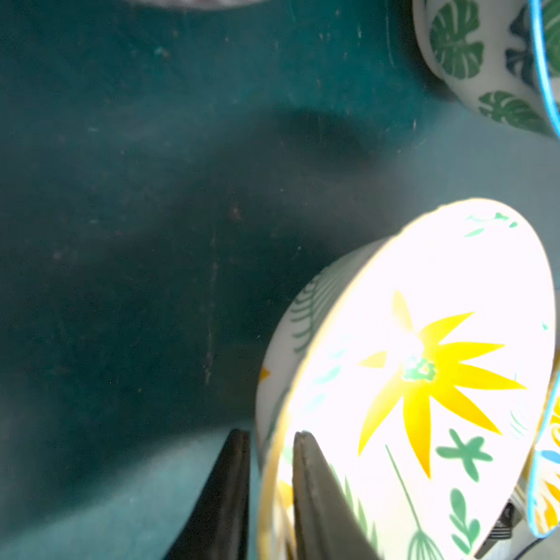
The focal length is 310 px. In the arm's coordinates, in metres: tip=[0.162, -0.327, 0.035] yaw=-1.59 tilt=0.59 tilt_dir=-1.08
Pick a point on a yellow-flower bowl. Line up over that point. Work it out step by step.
Yellow-flower bowl: pixel (412, 368)
Spot straight below the gripper: (240, 407)
Gap right in the image ≈ 0.078 m
Gap up in the image ≈ 0.001 m
Image right, in the arm's axes = (cos(yaw), sin(yaw)) = (cos(-1.59), sin(-1.59)) = (-0.019, -1.000)
Image up, in the arm's axes = (-sin(yaw), cos(yaw)) = (1.000, -0.019)
Move = gap right · image right + gap up · image up = 0.078 · (-0.019, -1.000) + 0.001 · (1.000, -0.019) = (0.000, -0.078) m
New position = tip + move = (0.162, -0.327) + (0.000, -0.078) = (0.162, -0.405) m
Distance to move = √(0.000² + (-0.078)²) = 0.078 m
Lined up to begin with (within 0.02 m)? 0.078 ≥ 0.02, so no
